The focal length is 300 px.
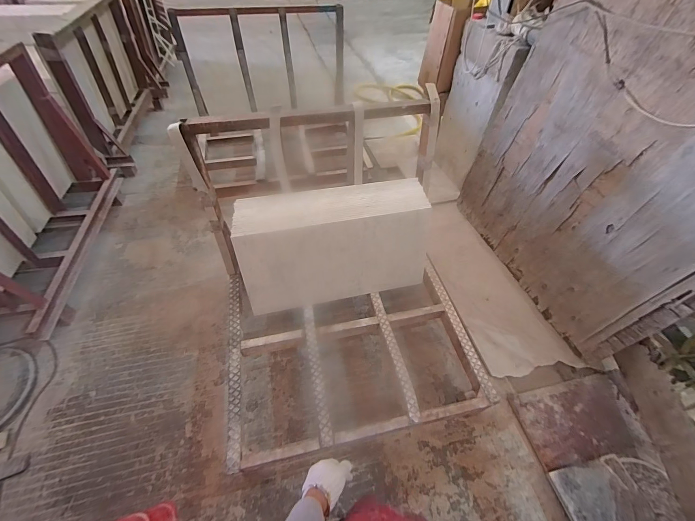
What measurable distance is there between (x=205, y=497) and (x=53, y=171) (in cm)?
176.9

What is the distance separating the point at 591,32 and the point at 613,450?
1.595 meters

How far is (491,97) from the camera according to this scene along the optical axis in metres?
1.610

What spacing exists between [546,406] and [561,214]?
83.3 cm

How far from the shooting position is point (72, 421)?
116.4 centimetres

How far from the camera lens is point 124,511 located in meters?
1.014

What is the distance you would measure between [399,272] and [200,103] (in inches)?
77.17

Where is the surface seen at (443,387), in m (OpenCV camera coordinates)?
(0.417, 0.549, 1.298)

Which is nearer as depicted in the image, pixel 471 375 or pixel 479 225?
pixel 471 375

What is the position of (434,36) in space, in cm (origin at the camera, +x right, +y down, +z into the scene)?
(53.3, -137.0, 182.8)

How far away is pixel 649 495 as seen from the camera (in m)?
1.024

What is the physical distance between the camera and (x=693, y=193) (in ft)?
3.063

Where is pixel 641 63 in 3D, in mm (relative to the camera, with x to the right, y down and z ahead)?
(1007, -674, 1025)

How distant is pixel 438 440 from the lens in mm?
1179

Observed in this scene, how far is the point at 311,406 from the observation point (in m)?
1.241

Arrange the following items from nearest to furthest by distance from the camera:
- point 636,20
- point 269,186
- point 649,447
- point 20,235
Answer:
point 636,20, point 649,447, point 20,235, point 269,186

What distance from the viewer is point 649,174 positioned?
103.6 centimetres

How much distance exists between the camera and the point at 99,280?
58.47 inches

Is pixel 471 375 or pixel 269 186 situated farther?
pixel 269 186

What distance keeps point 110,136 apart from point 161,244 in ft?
2.647

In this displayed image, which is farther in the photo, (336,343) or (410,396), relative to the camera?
(336,343)

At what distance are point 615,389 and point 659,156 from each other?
967 millimetres

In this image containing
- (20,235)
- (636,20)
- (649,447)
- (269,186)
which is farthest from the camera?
(269,186)
